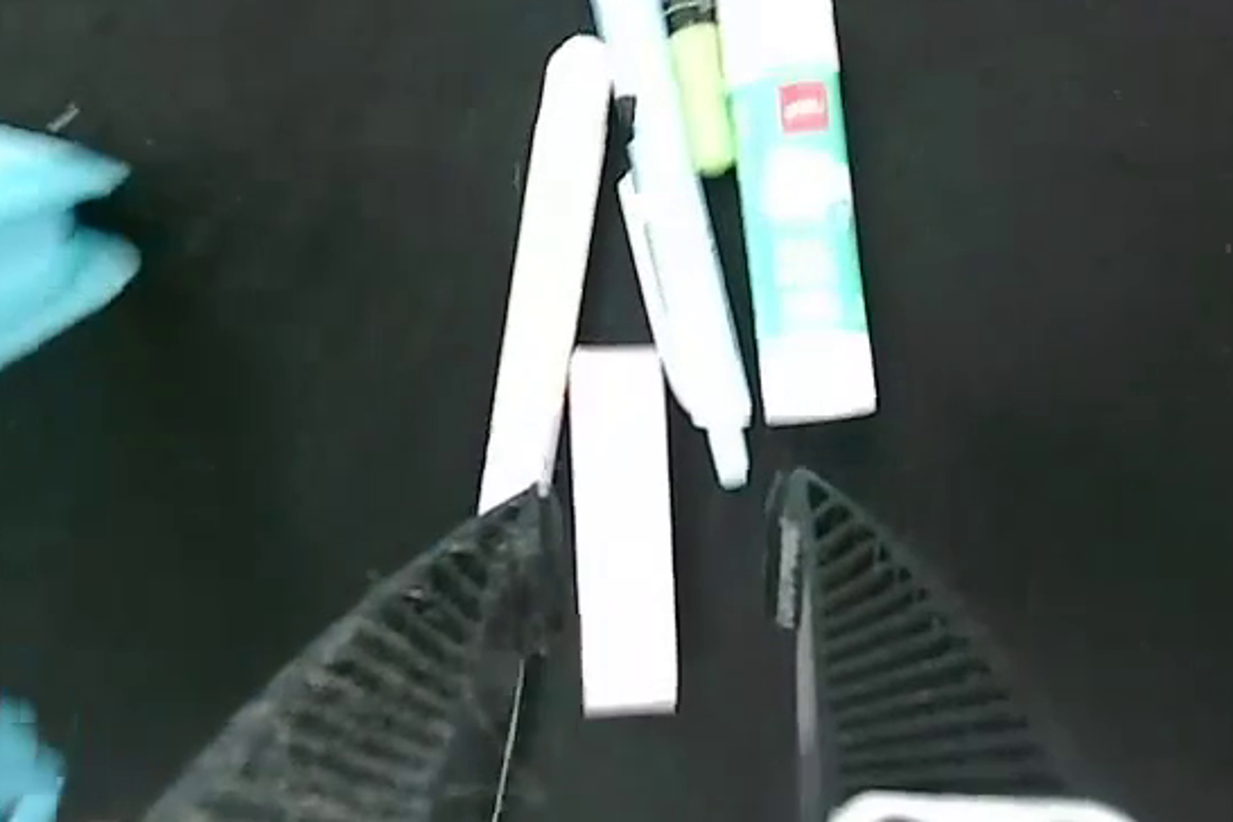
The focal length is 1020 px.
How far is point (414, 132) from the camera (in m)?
0.196
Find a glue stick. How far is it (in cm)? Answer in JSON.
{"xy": [802, 172], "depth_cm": 18.1}
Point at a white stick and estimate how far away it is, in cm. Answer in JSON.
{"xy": [547, 272], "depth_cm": 19.1}
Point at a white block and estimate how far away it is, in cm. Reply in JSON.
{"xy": [624, 576], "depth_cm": 17.9}
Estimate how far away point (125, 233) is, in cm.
19.4
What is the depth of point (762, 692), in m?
0.193
